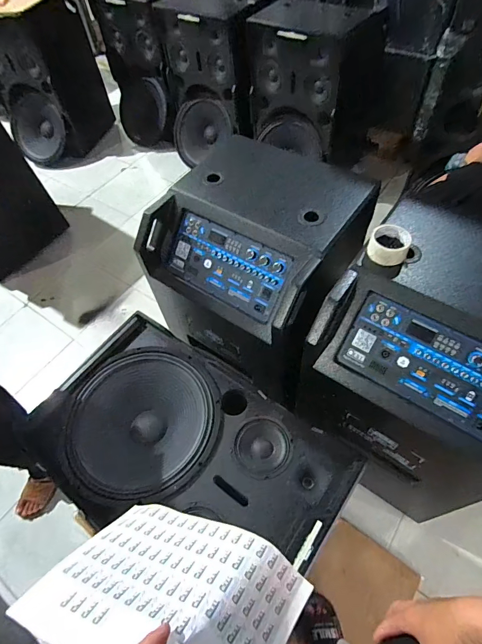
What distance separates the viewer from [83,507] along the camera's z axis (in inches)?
36.21

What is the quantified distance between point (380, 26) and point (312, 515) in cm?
235.3

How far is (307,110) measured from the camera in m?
1.874

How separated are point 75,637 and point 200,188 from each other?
1.028 metres

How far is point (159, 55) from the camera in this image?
7.704 feet

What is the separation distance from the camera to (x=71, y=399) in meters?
1.116

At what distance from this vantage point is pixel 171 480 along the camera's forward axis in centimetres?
94.9

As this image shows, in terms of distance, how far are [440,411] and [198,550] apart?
66.2cm

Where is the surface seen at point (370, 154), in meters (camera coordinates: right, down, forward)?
(0.826, -1.070, 2.375)

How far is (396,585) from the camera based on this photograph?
1.149 metres

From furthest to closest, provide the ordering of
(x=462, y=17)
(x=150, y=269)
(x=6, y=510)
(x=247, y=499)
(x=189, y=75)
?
(x=189, y=75) → (x=462, y=17) → (x=6, y=510) → (x=150, y=269) → (x=247, y=499)

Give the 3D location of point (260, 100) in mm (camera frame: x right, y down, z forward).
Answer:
(109, -1213, 2041)

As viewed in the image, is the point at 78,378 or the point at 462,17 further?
the point at 462,17

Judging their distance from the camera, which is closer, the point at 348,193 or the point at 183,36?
the point at 348,193

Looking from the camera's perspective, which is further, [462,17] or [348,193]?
[462,17]

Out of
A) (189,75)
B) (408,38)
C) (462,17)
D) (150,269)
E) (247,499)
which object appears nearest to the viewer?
(247,499)

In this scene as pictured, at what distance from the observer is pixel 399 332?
0.857 metres

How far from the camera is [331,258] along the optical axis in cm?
111.6

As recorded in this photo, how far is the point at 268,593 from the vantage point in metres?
0.374

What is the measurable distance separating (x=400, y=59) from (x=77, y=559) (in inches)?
100.07

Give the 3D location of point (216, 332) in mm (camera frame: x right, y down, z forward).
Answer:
(-80, 35, 1210)

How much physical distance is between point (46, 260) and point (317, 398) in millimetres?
1792

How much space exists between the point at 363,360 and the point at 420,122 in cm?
188.7
